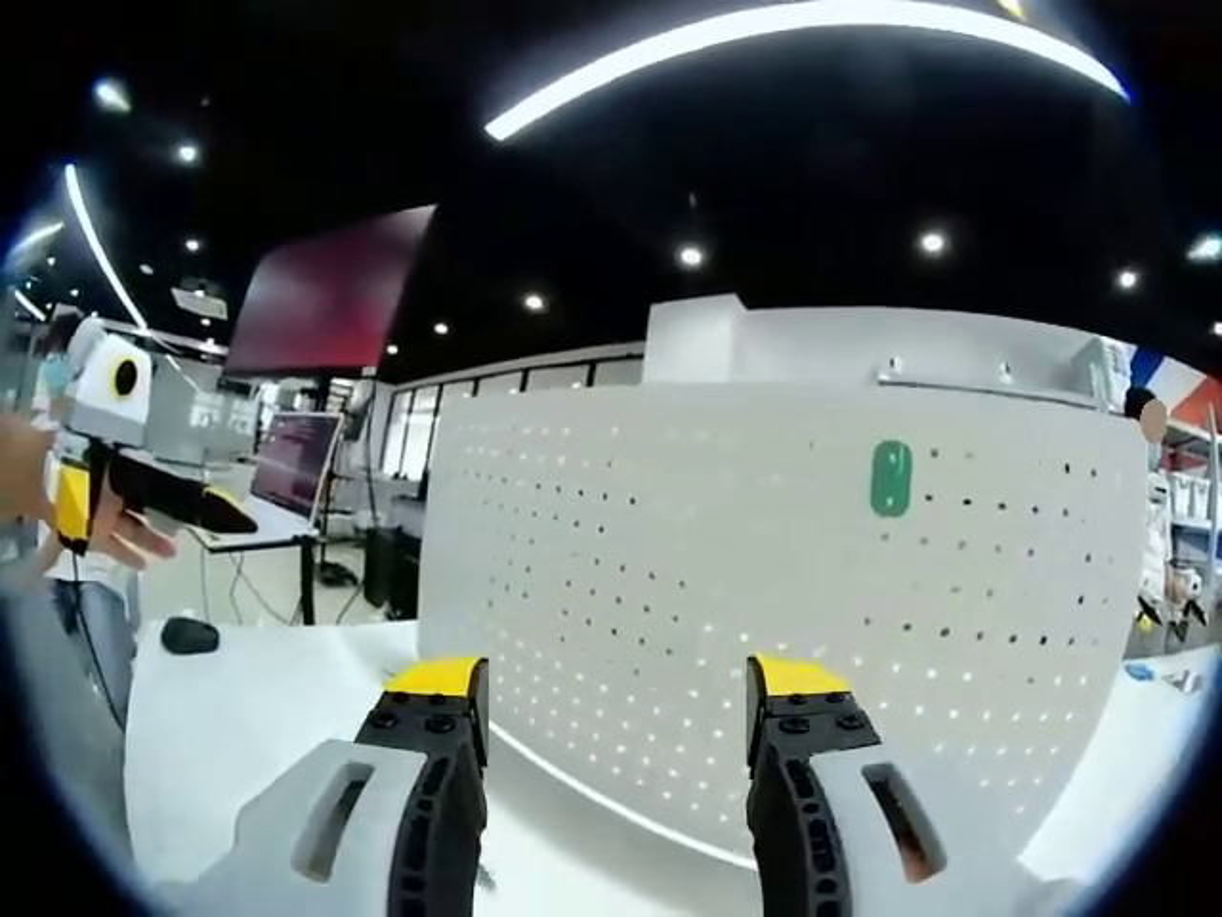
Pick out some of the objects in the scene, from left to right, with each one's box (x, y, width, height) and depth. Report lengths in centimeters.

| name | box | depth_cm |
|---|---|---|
| laptop | [200, 413, 142, 139] | 67.4 |
| white pegboard | [420, 384, 726, 476] | 30.3 |
| green plastic part | [871, 441, 42, 77] | 19.8 |

